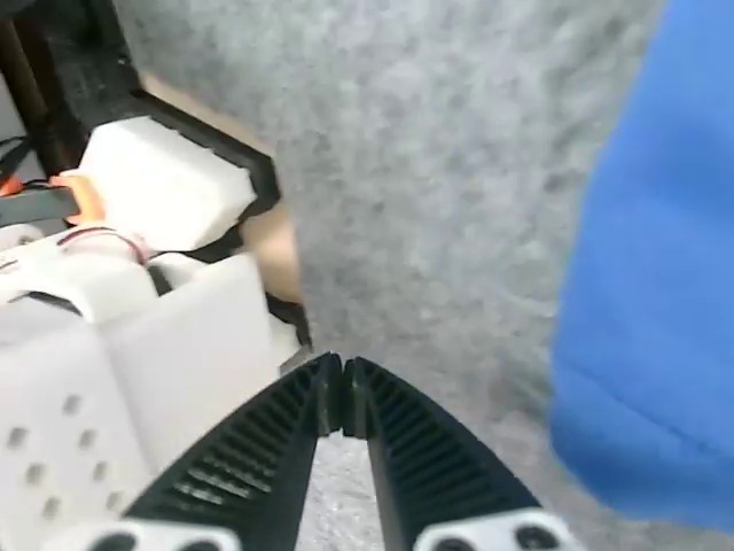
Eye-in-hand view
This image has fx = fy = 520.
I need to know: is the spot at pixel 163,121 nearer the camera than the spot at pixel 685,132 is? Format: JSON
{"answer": false}
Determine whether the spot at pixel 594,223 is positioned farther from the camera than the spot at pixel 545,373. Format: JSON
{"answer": false}
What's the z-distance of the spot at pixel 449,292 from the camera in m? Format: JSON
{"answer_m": 0.144}
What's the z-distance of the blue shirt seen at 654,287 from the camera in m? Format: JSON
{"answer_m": 0.116}
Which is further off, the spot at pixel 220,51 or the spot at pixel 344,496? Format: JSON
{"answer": "spot at pixel 344,496"}
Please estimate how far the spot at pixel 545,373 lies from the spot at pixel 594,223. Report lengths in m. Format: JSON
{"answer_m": 0.044}
